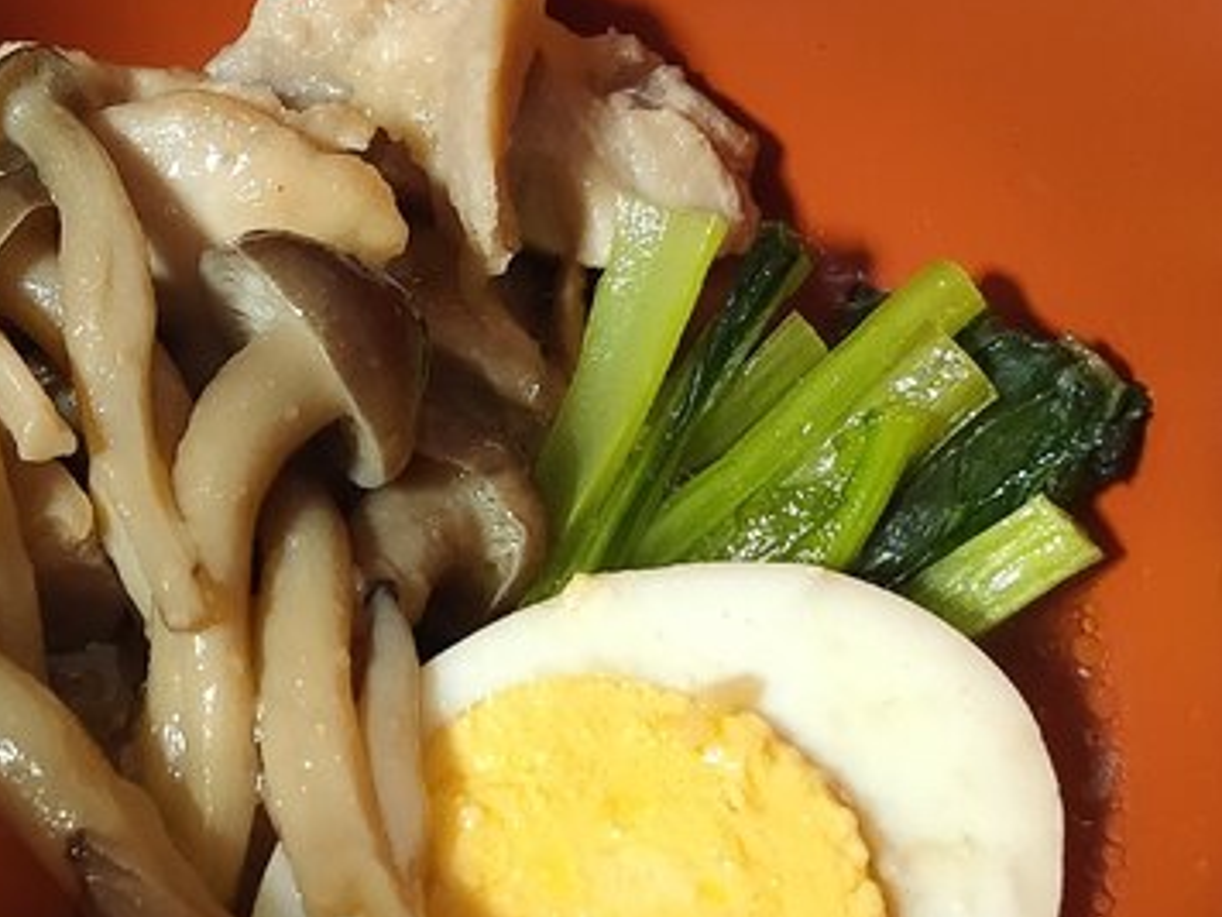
Input: Estimate the actual length of the mushroom cap at <331, 331>. In inches, please. Digits only.
Output: 0.7
Input: Judging from the image, how far is the green leafy vegetable at <677, 406> from the shimeji mushroom at <183, 657> in inches? Digits only.
Output: 1.8
Input: depth from camera for the green leafy vegetable at <677, 406>
In inches, please. Digits only.
Output: 11.3
